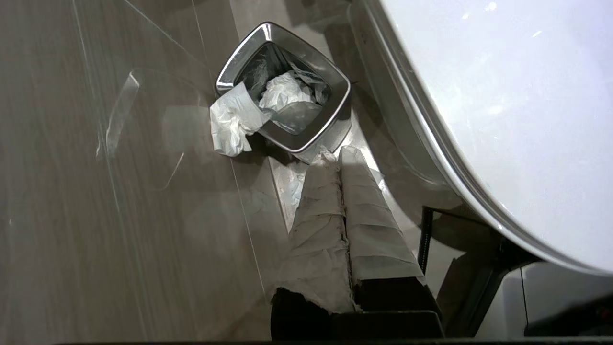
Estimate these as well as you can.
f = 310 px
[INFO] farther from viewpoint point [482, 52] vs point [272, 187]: point [272, 187]
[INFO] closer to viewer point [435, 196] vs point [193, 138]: point [193, 138]
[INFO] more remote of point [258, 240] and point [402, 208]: point [402, 208]
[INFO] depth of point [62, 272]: 21.4 centimeters
